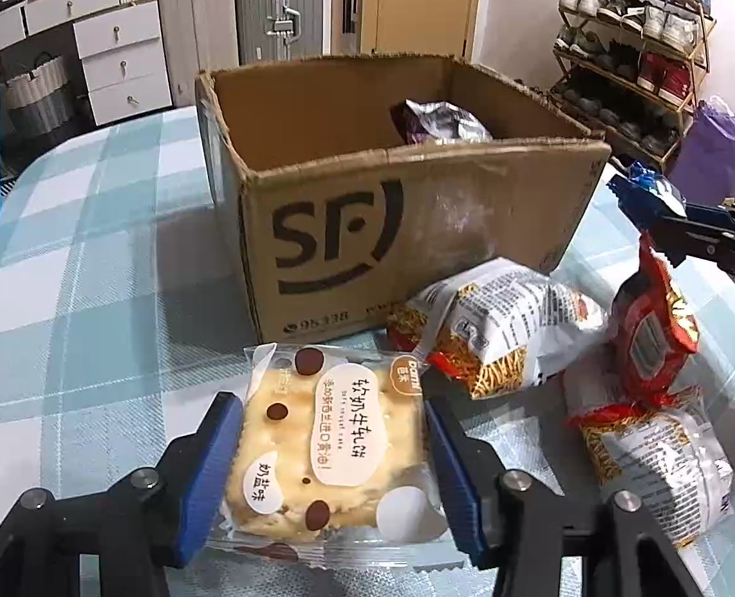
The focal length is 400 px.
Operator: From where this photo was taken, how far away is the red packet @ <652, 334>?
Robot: About 14.1 centimetres
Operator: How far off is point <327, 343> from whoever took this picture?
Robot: About 20.8 centimetres
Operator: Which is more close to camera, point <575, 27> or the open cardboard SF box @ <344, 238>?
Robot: The open cardboard SF box @ <344, 238>
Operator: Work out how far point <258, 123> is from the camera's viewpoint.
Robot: About 25.1 centimetres
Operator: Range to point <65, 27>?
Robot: About 102.6 centimetres
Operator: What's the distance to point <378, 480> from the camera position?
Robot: About 10.2 centimetres
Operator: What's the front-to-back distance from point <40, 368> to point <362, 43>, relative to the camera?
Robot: About 171.9 centimetres
